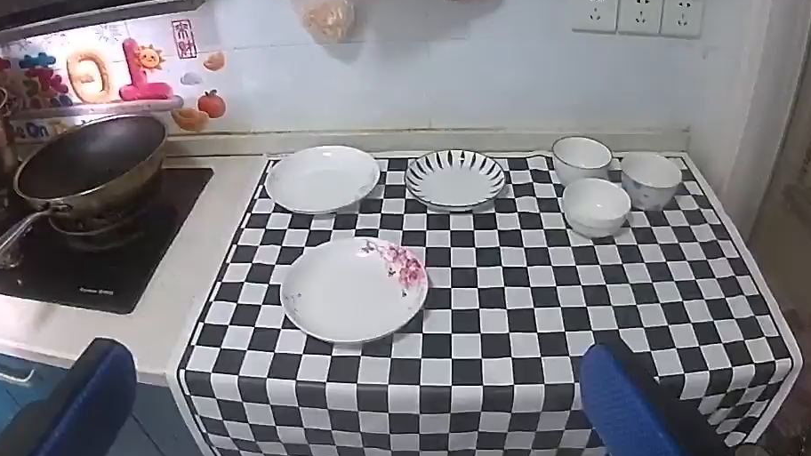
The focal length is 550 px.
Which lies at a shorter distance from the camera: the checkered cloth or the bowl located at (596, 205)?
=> the checkered cloth
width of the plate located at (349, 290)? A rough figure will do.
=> 19 centimetres
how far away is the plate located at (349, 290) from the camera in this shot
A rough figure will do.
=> 70 centimetres
